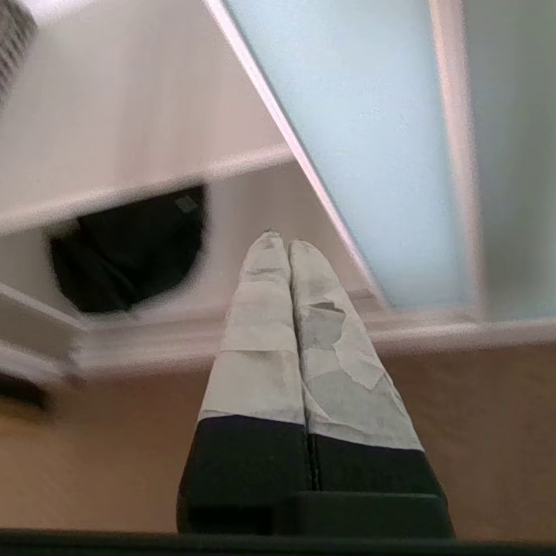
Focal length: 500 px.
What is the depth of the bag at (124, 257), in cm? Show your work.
Physical span ≈ 35.8 cm
Edge pixels: (55, 276), (203, 236)
Span in the image = √((203 − 55)² + (276 − 236)²) = 153 px
Distance from the camera = focal length × physical span ÷ span in the image = 500 × 35.8 ÷ 153 = 117.0 cm
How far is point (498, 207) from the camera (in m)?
0.54
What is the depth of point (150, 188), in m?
0.67
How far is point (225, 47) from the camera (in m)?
0.72
